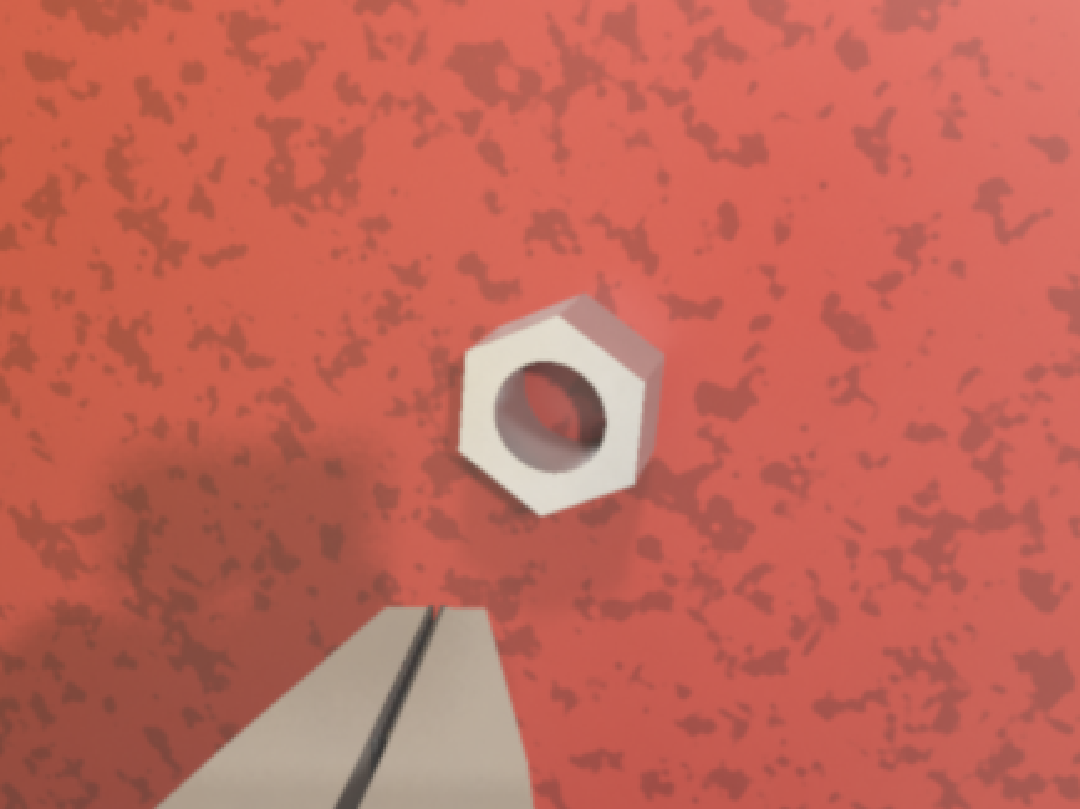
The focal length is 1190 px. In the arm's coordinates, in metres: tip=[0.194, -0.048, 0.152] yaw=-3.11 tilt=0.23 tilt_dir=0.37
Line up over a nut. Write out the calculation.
Nut: at (533, 444)
Going straight down, the gripper lands at: (613, 426)
Error right in the picture ≈ -0.020 m
Error up in the picture ≈ -0.009 m
Picture right, in the arm's axes = (cos(yaw), sin(yaw)) = (cos(-3.11), sin(-3.11)) = (-1.000, -0.032)
Picture up, in the arm's axes = (-sin(yaw), cos(yaw)) = (0.032, -1.000)
Move = error right × picture right + error up × picture up = -0.020 × (-1.000, -0.032) + (-0.009) × (0.032, -1.000) = (0.020, 0.010) m
Goal = tip + move = (0.194, -0.048) + (0.020, 0.010) = (0.214, -0.038) m
Distance to move = √(0.020² + 0.010²) = 0.022 m
Already lined up (within 0.02 m)? 0.022 ≥ 0.02, so no
